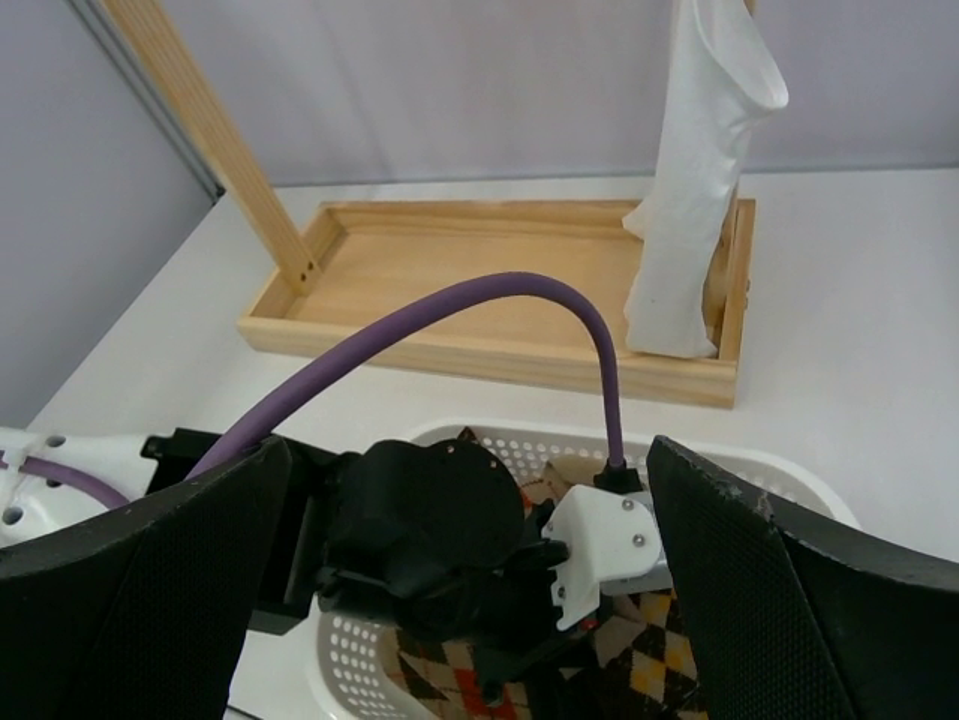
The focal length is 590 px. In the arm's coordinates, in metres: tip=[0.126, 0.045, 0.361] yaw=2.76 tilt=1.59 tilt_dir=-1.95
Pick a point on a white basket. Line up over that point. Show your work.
White basket: at (348, 675)
Going straight down, the gripper lands at: (600, 717)
Error right in the picture ≈ -0.169 m
Error up in the picture ≈ 0.024 m
Picture right, in the arm's axes = (cos(yaw), sin(yaw)) = (cos(2.76), sin(2.76)) = (-0.928, 0.372)
Picture up, in the arm's axes = (-sin(yaw), cos(yaw)) = (-0.372, -0.928)
Move = error right × picture right + error up × picture up = -0.169 × (-0.928, 0.372) + 0.024 × (-0.372, -0.928) = (0.148, -0.085) m
Target = tip + move = (0.126, 0.045) + (0.148, -0.085) = (0.274, -0.040) m
Distance to move = √(0.148² + (-0.085)²) = 0.171 m
Lined up before the move (within 0.02 m)? 0.171 ≥ 0.02, so no
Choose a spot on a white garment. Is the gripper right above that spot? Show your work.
White garment: at (727, 83)
Going straight down, the gripper lands at: (600, 717)
Error right in the picture ≈ 0.125 m
Error up in the picture ≈ 0.218 m
Picture right, in the arm's axes = (cos(yaw), sin(yaw)) = (cos(2.76), sin(2.76)) = (-0.928, 0.372)
Picture up, in the arm's axes = (-sin(yaw), cos(yaw)) = (-0.372, -0.928)
Move = error right × picture right + error up × picture up = 0.125 × (-0.928, 0.372) + 0.218 × (-0.372, -0.928) = (-0.197, -0.156) m
Target = tip + move = (0.126, 0.045) + (-0.197, -0.156) = (-0.071, -0.111) m
Distance to move = √((-0.197)² + (-0.156)²) = 0.251 m
Lined up (within 0.02 m)? 0.251 ≥ 0.02, so no
